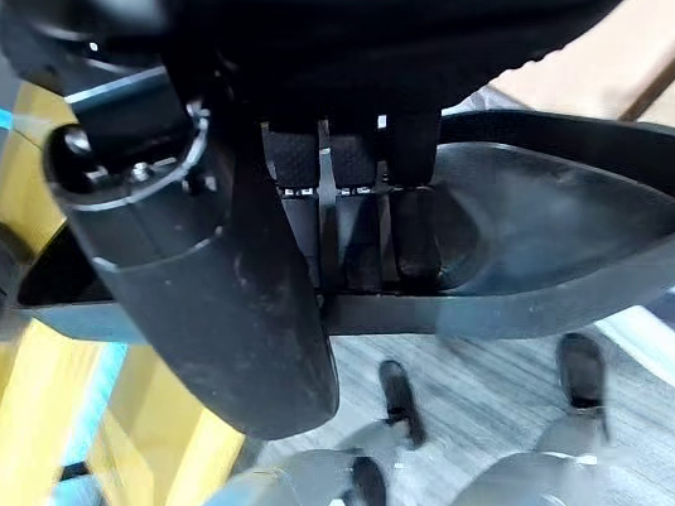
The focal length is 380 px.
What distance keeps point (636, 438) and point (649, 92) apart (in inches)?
21.59

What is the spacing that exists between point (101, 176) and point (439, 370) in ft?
2.744

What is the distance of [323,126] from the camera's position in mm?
116

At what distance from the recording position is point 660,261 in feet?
0.314

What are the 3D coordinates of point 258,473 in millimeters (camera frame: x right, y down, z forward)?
(-78, 217, 371)

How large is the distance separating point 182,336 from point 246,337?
0.036 ft

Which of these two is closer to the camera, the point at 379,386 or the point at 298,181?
the point at 298,181

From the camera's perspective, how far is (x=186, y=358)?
6.9cm

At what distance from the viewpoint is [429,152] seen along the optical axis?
4.29 inches

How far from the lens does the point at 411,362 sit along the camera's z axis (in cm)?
84.5

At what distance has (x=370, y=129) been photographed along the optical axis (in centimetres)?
10.6

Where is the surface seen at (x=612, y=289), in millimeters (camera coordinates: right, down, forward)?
(64, 9, 94)

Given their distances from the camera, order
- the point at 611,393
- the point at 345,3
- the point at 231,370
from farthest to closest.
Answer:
the point at 611,393 > the point at 231,370 > the point at 345,3

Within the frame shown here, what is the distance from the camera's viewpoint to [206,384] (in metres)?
0.075

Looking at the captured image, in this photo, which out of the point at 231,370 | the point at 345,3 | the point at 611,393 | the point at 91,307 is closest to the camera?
the point at 345,3

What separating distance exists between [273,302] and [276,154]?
0.196 feet

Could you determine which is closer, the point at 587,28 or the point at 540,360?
the point at 587,28

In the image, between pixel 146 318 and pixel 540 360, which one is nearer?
pixel 146 318

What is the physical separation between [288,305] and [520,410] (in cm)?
78.6

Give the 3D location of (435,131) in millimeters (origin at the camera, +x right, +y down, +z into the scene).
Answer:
(26, -33, 106)

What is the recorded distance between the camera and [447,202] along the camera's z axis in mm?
156

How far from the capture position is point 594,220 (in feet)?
0.492

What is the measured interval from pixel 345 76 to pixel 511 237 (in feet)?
0.340
